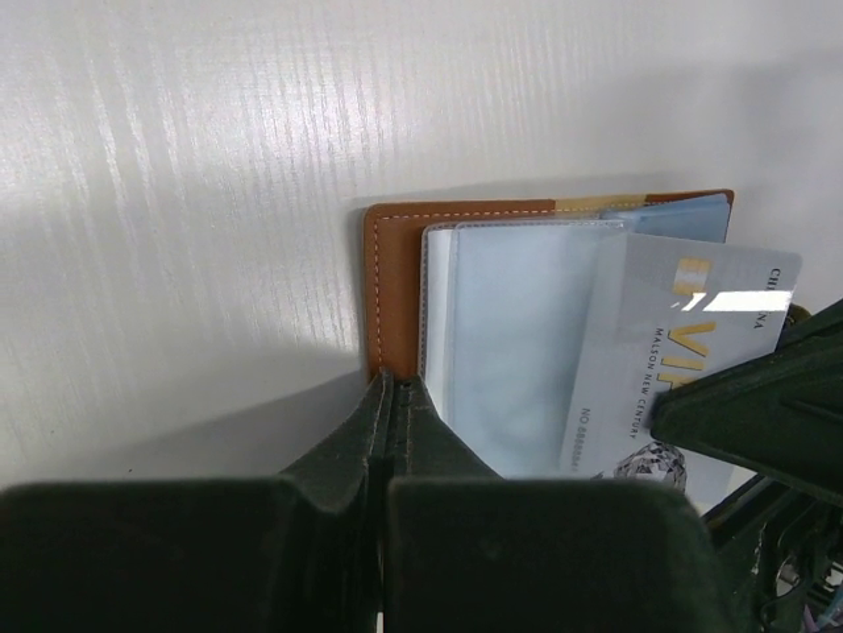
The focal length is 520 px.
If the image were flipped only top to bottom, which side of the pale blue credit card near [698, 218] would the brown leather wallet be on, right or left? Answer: left
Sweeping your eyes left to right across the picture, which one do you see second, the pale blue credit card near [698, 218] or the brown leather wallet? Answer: the pale blue credit card
